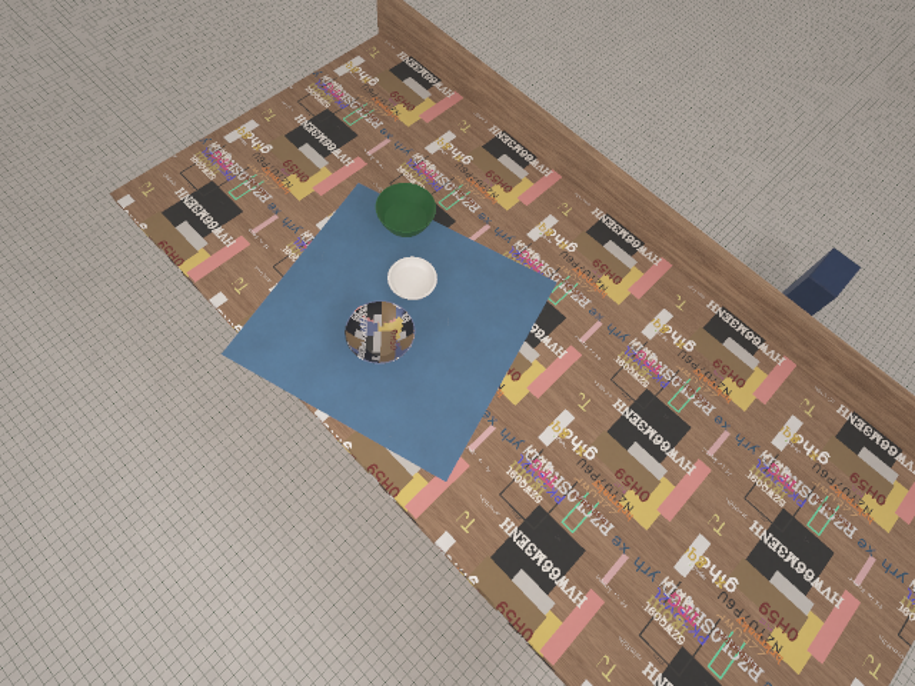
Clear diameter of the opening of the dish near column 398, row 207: 11.4 cm
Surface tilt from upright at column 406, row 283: 90 deg
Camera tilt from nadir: 25 deg
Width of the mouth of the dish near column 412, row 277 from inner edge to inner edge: 8.4 cm
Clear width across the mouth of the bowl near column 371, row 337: 11.8 cm
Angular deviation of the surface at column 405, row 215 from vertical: 90 deg
